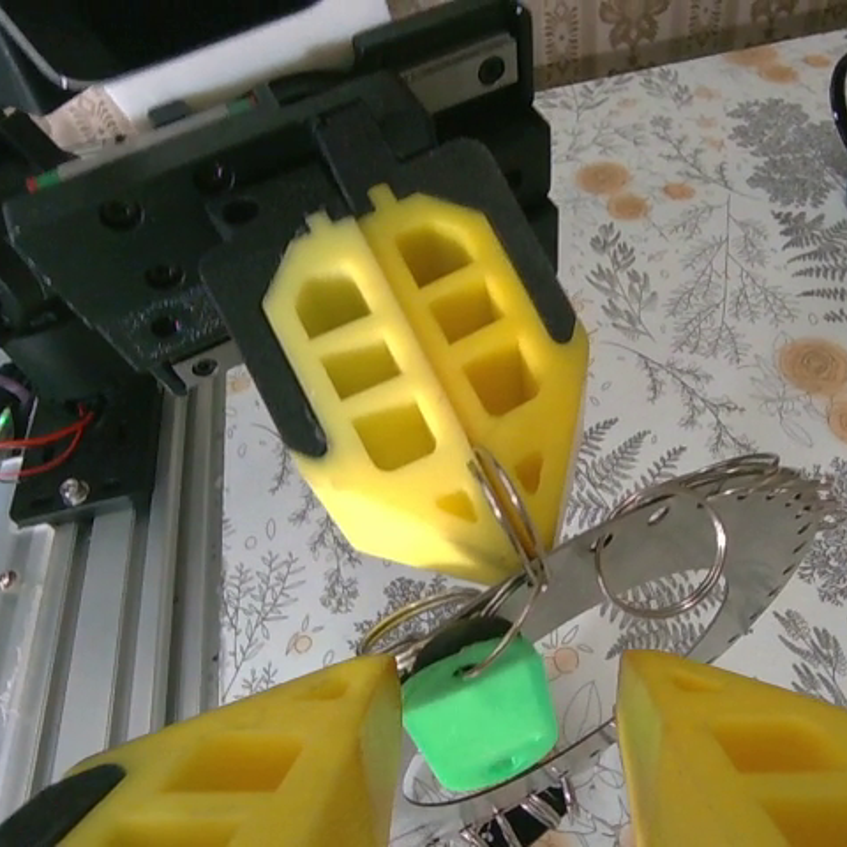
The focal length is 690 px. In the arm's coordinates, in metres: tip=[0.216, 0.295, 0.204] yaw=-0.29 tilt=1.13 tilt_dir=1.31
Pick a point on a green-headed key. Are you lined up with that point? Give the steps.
Green-headed key: at (479, 715)
Going straight down, the gripper lands at: (515, 711)
Gap right in the picture ≈ -0.005 m
Gap up in the picture ≈ 0.000 m
Picture right, in the arm's axes = (cos(yaw), sin(yaw)) = (cos(-0.29), sin(-0.29)) = (0.958, -0.286)
Picture up, in the arm's axes = (-sin(yaw), cos(yaw)) = (0.286, 0.958)
Move = gap right · picture right + gap up · picture up = -0.005 · (0.958, -0.286) + 0.000 · (0.286, 0.958) = (-0.005, 0.001) m
New position = tip + move = (0.216, 0.295) + (-0.005, 0.001) = (0.211, 0.296) m
Length of the move = √((-0.005)² + 0.001²) = 0.005 m
Lined up (within 0.02 m)? 0.005 < 0.02, so yes
